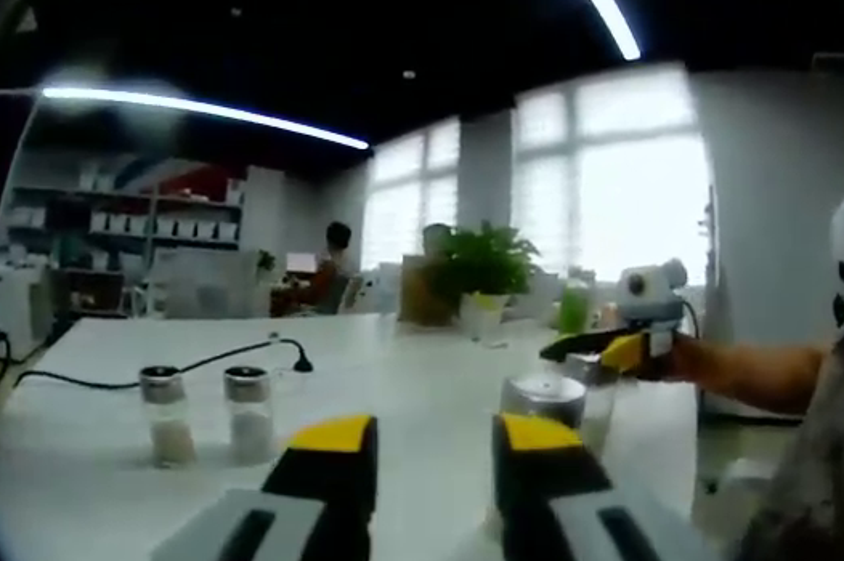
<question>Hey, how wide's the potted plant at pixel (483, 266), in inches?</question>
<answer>About 13.1 in.</answer>
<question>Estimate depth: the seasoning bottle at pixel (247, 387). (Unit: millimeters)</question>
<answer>About 258 mm.</answer>
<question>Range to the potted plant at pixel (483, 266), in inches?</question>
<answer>About 43.1 in.</answer>
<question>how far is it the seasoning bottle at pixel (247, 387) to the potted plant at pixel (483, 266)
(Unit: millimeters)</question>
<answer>About 906 mm.</answer>
